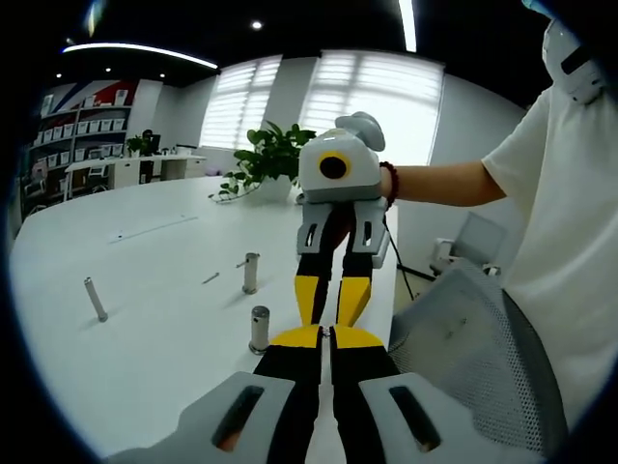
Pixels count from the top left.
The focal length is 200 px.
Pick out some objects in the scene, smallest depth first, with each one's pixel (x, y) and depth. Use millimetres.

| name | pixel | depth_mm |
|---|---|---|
| metal cylinder | [260, 315] | 186 |
| metal cylinder | [249, 286] | 299 |
| green potted plant | [269, 170] | 782 |
| gray mesh office chair | [479, 241] | 1479 |
| white window blind | [403, 93] | 1893 |
| white desk | [175, 167] | 2641 |
| white window blind | [237, 104] | 2907 |

